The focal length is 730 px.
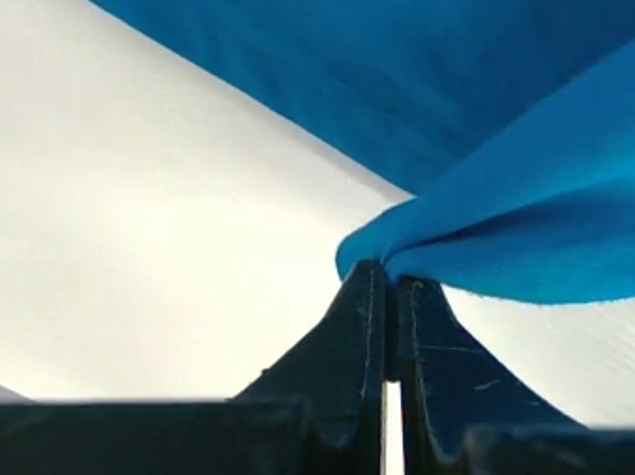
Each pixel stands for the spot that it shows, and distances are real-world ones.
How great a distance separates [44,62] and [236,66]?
0.057 meters

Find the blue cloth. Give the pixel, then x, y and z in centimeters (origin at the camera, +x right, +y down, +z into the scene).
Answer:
(624,204), at (7.0, -0.7, 15.9)

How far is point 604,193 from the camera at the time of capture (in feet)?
0.512

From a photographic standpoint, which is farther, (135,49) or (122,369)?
(122,369)

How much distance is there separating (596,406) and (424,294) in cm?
19.2

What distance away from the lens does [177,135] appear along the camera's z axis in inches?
8.69

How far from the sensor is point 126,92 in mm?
212

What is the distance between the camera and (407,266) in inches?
5.49

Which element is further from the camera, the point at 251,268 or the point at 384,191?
the point at 251,268

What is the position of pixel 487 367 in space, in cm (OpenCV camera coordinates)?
(2.1, 1.6, 9.0)

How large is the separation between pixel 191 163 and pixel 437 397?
0.533 ft

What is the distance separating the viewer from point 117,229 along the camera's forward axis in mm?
259

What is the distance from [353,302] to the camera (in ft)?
0.384

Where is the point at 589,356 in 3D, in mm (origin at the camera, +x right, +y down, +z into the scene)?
(97, 43, 257)

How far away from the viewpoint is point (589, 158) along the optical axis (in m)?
0.148

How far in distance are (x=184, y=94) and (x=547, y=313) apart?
13.8 cm

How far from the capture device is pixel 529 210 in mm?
156

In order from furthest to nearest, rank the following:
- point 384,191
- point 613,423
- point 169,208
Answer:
point 169,208 → point 384,191 → point 613,423
